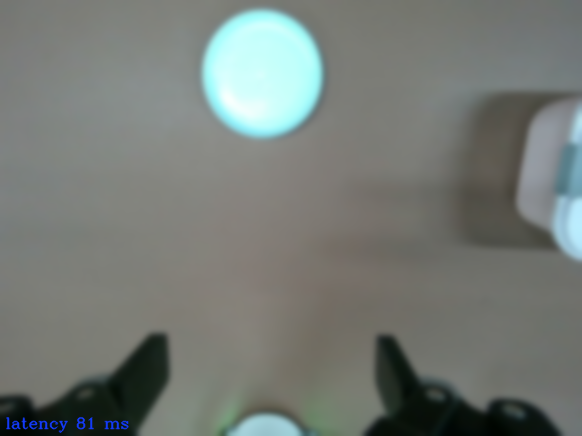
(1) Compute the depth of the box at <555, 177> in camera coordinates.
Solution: 46.8 cm
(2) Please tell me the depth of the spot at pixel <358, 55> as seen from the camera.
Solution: 54.7 cm
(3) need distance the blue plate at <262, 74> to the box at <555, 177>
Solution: 44.4 cm
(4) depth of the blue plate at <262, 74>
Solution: 55.2 cm
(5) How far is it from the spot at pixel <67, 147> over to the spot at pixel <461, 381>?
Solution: 83.2 cm
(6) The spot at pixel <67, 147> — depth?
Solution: 59.3 cm
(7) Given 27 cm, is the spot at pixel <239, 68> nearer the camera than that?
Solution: no
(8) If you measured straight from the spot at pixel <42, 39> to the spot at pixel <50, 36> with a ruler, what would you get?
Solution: 1.4 cm
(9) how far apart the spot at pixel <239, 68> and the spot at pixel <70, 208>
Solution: 38.4 cm
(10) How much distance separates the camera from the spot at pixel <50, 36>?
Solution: 55.4 cm
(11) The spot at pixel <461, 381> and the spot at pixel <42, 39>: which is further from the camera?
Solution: the spot at pixel <461, 381>
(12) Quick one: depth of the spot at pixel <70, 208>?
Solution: 61.7 cm
